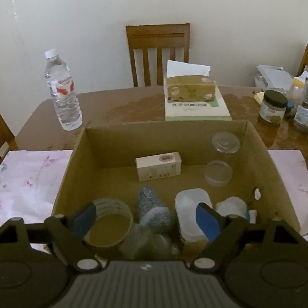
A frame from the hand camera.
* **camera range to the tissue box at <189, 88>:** 0.494 meters
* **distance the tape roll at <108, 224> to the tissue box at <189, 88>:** 0.381 meters
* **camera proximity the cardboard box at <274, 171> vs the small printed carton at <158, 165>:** The cardboard box
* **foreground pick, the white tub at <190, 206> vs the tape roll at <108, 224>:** The white tub
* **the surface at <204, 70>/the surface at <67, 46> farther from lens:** The surface at <67, 46>
